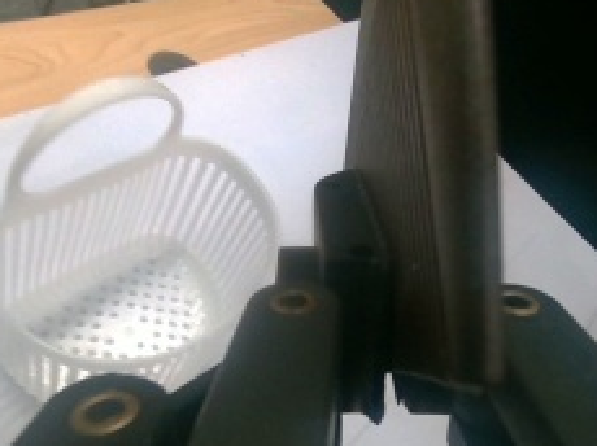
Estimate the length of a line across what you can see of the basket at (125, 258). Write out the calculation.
Physical size ≈ 14.7 cm
Edge pixels: (3, 365), (220, 149)
Size in the image = √((220 - 3)² + (365 - 149)²) = 306 px
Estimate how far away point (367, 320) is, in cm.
9.0
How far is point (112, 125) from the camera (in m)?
0.388
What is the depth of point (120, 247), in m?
0.332
